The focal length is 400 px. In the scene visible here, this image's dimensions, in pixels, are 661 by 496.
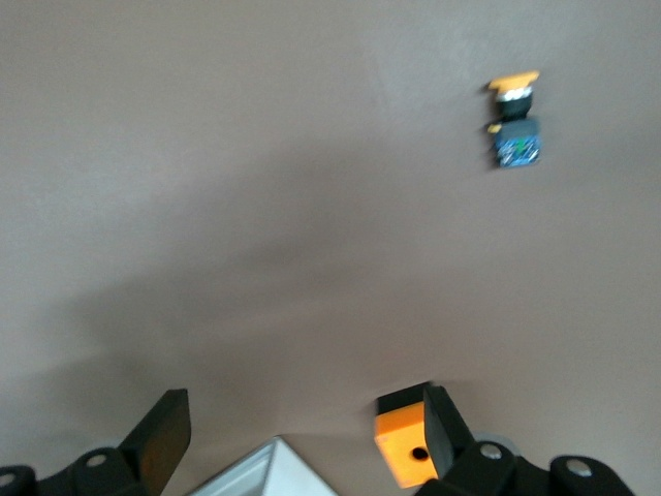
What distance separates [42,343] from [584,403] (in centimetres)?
66.5

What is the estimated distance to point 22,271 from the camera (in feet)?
1.559

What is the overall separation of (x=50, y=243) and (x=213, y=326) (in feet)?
0.692

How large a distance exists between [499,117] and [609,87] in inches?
3.77

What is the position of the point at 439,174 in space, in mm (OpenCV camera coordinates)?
(104, -74, 389)

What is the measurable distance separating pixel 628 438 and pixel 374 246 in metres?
0.380

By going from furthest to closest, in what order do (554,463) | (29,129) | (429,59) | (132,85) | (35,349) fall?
(35,349) → (29,129) → (132,85) → (429,59) → (554,463)

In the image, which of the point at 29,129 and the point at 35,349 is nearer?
the point at 29,129

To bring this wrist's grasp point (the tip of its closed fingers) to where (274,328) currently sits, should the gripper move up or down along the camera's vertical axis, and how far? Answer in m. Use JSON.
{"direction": "down", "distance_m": 0.031}

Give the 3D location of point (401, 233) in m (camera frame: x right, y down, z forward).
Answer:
(0.070, -0.017, 0.413)

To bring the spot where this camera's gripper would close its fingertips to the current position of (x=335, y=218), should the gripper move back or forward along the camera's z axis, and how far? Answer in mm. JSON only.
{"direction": "forward", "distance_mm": 251}

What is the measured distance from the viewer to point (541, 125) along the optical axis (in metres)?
0.365

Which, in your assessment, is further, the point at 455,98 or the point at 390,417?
the point at 390,417

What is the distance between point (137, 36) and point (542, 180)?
16.17 inches

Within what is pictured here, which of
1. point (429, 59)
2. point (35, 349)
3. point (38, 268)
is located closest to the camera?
point (429, 59)

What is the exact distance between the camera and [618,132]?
36.1 cm

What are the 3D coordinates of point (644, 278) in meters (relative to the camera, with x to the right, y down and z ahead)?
(0.316, 0.029, 0.402)

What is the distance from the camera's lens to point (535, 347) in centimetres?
43.9

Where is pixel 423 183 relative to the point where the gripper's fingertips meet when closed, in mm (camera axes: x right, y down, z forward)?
(100, -125, 230)

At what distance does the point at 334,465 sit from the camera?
52.4 centimetres

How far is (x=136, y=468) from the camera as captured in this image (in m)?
0.112

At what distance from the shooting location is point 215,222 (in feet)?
1.412

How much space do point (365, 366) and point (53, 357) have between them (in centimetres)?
40.2

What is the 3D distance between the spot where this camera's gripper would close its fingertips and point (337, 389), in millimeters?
338

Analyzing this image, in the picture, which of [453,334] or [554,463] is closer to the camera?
[554,463]

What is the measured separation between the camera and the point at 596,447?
47.3 centimetres

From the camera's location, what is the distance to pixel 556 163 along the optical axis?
1.230ft
